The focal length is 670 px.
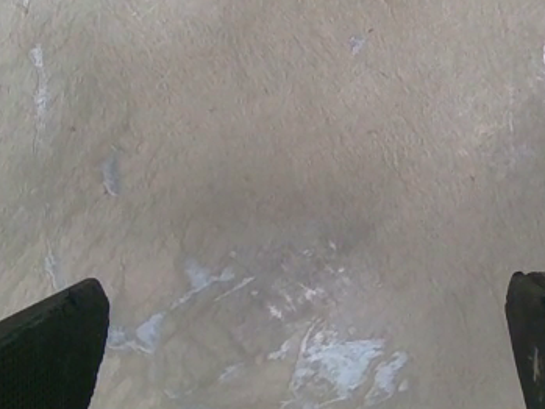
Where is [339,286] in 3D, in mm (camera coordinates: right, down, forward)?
(20, 24, 199)

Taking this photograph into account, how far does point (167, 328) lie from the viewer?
7.91 inches

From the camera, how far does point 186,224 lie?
19.1cm

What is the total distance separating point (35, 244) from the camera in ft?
0.63

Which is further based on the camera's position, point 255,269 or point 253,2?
point 255,269

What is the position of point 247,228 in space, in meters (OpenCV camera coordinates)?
(-0.006, 0.007, 0.192)

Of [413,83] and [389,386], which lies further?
[389,386]

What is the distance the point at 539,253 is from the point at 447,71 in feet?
0.21

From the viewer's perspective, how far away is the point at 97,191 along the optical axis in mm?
188

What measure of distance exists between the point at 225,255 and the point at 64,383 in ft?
0.24

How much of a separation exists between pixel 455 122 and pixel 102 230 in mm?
102

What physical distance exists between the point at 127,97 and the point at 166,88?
0.034ft

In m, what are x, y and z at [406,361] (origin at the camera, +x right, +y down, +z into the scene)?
(0.042, 0.049, 0.207)

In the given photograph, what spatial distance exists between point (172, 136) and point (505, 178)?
0.10 m

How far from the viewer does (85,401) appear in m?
0.14

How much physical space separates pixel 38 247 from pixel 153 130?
46 mm

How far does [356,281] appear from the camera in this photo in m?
0.20

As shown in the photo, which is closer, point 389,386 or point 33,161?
point 33,161

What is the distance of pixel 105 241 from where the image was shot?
192mm

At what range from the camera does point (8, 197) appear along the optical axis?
18.7 centimetres

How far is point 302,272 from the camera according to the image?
197 mm
